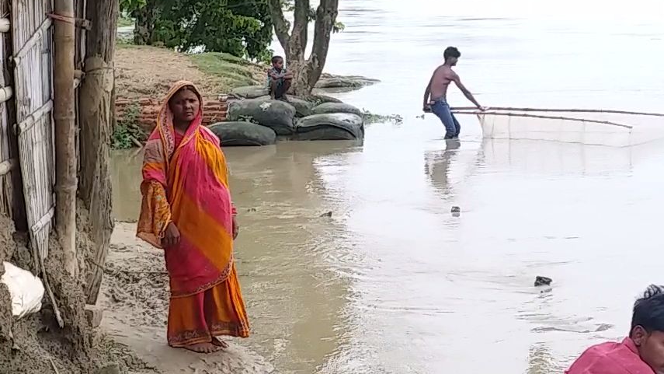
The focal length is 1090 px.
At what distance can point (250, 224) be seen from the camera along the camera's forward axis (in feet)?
31.4

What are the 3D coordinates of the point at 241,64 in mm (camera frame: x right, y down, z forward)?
(-1738, -2352, 21028)

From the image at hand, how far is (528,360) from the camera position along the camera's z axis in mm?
6305

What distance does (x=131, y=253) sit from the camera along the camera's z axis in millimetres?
7697

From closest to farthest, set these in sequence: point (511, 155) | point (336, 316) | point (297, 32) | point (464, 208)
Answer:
point (336, 316) → point (464, 208) → point (511, 155) → point (297, 32)

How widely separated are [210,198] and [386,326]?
6.00 feet

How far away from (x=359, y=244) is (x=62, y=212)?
422 centimetres

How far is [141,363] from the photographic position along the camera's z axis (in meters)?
5.52

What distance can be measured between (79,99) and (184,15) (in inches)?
734

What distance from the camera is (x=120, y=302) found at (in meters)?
6.62

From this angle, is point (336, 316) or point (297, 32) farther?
point (297, 32)

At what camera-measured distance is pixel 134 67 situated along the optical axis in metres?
16.0

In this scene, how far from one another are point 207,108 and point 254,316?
845 centimetres

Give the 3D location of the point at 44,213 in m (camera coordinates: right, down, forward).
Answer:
(-1.27, 0.12, 4.82)

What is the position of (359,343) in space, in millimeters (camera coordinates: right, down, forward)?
(167, 931, 6490)

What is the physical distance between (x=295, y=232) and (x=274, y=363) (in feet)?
10.8

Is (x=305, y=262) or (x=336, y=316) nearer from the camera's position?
(x=336, y=316)

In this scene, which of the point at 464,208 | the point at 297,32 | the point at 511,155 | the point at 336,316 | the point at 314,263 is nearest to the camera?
the point at 336,316

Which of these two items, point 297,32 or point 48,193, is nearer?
point 48,193

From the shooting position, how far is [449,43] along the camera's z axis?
1336 inches

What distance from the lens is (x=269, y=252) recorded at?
856 centimetres

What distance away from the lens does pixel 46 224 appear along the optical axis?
15.9 feet

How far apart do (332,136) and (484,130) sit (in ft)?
7.14
